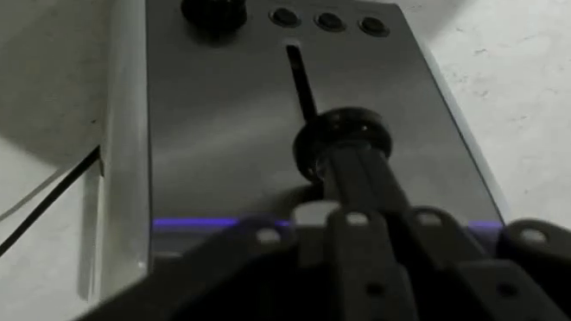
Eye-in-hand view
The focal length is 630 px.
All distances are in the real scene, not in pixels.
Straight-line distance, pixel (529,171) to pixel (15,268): 0.41 metres.
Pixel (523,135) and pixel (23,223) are 0.36 metres apart.
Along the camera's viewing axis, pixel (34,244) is 0.47 metres out.
